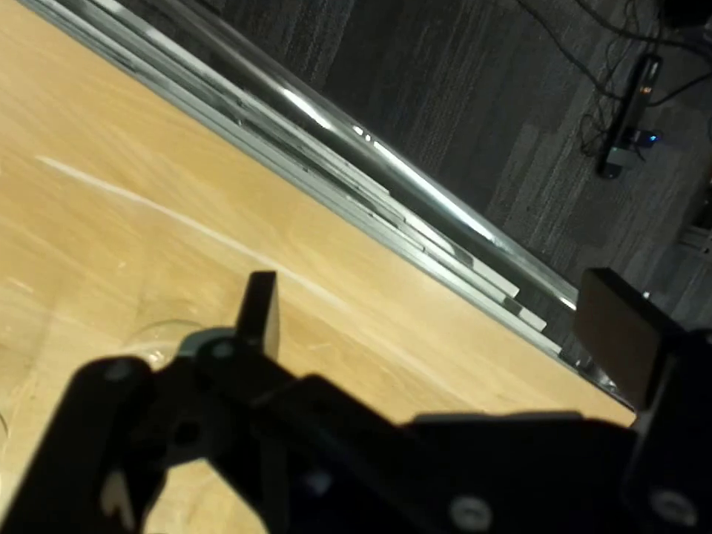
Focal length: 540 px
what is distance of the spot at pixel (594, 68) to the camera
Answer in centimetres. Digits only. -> 148.9
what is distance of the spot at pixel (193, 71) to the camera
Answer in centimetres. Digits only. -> 35.5
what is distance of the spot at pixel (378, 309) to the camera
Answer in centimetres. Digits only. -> 38.9
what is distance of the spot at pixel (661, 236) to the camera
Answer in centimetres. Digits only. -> 170.5
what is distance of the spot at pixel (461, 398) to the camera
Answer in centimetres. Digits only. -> 42.6
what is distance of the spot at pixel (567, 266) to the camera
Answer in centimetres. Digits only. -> 164.7
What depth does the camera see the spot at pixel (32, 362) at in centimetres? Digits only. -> 35.0
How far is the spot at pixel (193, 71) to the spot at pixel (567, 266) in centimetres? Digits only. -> 149.5
